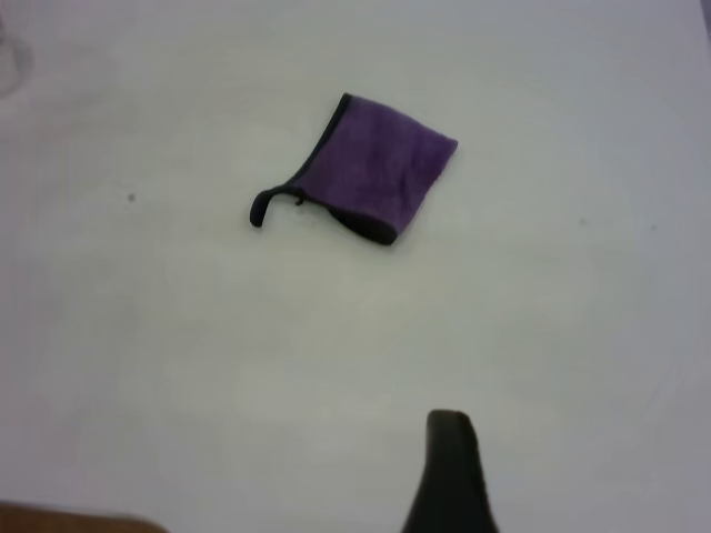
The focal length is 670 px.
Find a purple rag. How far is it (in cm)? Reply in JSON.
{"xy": [373, 166], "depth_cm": 58.0}
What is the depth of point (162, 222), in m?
0.553
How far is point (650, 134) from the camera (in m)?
0.614
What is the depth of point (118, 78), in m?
0.627
